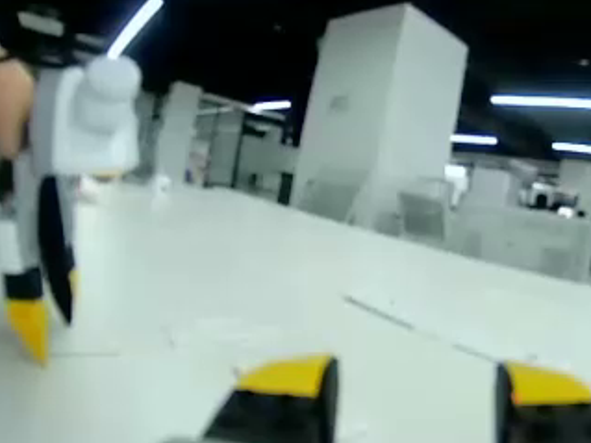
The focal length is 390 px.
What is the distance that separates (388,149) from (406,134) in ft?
0.810

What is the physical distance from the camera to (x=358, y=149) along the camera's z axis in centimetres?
288.7

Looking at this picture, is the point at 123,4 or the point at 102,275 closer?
the point at 102,275

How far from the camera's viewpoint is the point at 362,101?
2.933 metres

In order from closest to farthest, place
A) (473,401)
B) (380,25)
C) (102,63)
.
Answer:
(102,63)
(473,401)
(380,25)

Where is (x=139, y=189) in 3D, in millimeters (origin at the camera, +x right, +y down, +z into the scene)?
(-544, -92, 1269)

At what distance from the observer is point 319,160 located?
3179 millimetres

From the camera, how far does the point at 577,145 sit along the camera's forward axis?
3.914 m

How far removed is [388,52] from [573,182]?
316.9 centimetres

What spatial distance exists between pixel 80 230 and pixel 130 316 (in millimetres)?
347

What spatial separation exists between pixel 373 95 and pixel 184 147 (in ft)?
11.751

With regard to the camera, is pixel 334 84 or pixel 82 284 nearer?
pixel 82 284

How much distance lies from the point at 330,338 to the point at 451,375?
0.404ft

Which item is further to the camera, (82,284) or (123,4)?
(123,4)

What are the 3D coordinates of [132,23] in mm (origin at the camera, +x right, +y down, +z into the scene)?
(-2258, -2353, 4223)

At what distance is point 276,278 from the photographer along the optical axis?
1.849ft

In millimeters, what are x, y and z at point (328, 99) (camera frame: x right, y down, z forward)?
(260, -1039, 3218)

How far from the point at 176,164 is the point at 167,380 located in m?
5.656

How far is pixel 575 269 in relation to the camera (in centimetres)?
86.1

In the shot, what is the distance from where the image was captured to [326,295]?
0.519m

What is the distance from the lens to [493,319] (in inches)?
18.29

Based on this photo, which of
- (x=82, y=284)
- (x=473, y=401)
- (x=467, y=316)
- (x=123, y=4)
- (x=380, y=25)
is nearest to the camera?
(x=473, y=401)

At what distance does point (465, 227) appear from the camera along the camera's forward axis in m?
1.203
